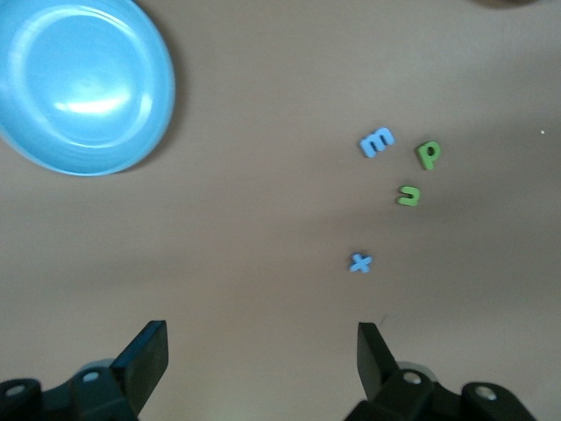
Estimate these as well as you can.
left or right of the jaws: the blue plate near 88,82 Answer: Left
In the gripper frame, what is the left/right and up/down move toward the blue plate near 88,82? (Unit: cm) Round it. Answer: Left by 20 centimeters and up by 19 centimeters
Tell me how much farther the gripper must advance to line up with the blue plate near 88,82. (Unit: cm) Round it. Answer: 22 centimeters
